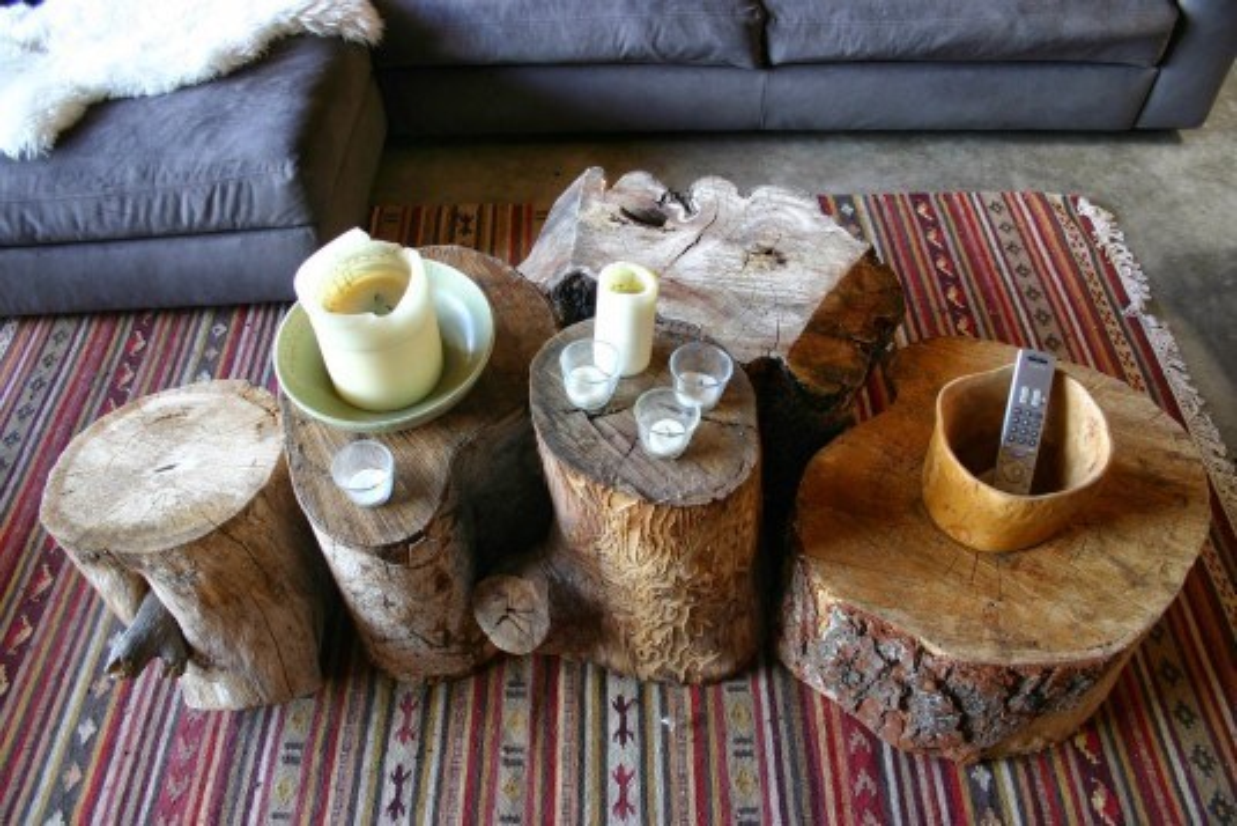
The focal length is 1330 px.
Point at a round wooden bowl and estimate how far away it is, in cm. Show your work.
Pixel: (979, 456)
Opposite edges: (923, 493), (1106, 431)
Apparent size = √((1106 − 923)² + (493 − 431)²) = 193 px
Physical size ≈ 24.4 cm
Distance = focal length × physical size ÷ apparent size = 1330 × 24.4 ÷ 193 = 168.1 cm
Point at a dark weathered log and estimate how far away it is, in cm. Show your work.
Pixel: (438, 498)
Opposite edges: (378, 665), (512, 271)
Apparent size = √((512 − 378)² + (665 − 271)²) = 416 px
Physical size ≈ 54.4 cm
Distance = focal length × physical size ÷ apparent size = 1330 × 54.4 ÷ 416 = 173.9 cm
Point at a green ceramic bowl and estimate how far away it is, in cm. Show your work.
Pixel: (447, 392)
Opposite edges: (285, 392), (493, 329)
Apparent size = √((493 − 285)² + (392 − 329)²) = 217 px
Physical size ≈ 28.1 cm
Distance = focal length × physical size ÷ apparent size = 1330 × 28.1 ÷ 217 = 172.2 cm
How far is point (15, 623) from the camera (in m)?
2.01
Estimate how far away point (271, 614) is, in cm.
179.5
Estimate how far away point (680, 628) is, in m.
1.80
